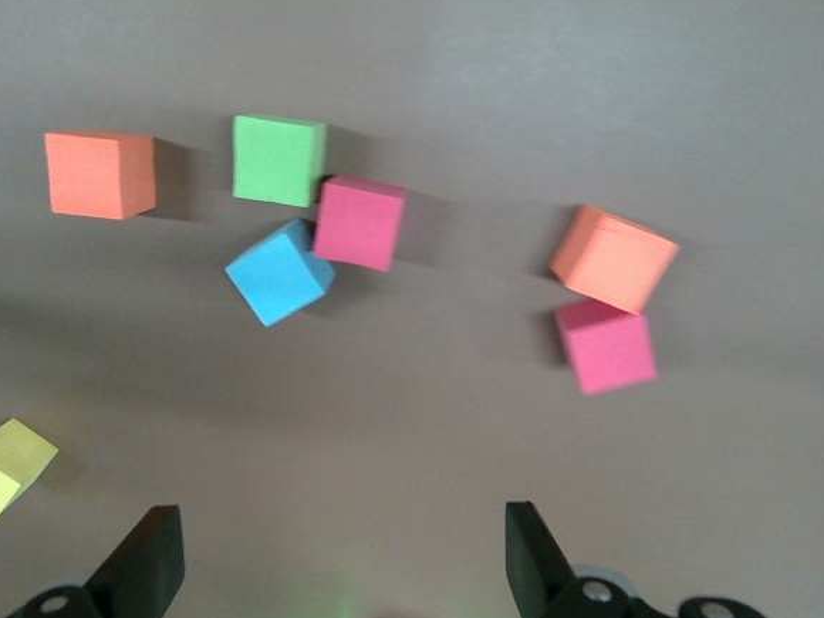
[request] Told to pick the object farther right in the photo, which should the robot choose: the orange block located at (101, 171) or the light blue block located at (279, 274)?
[a] the orange block [b] the light blue block
[reply] b
[request] Supposing the image were spun a quarter turn twice, would the pink block located at (607, 341) lie to the left or right of the light blue block located at (279, 274)?
[a] left [b] right
[reply] a
[request] If pixels are streamed from the bottom row upward, does the orange block located at (101, 171) arrive before the light blue block located at (279, 274)?
[a] no [b] yes
[reply] a
[request] After mirroring the image left-to-right, on which side of the gripper, right or left, would the green block located at (279, 152) sit?
[a] left [b] right
[reply] b
[request] If the gripper sweeps from the far left of the camera view to the far right, does it pass the pink block located at (607, 341) before or after passing its current position?
[a] before [b] after
[reply] b
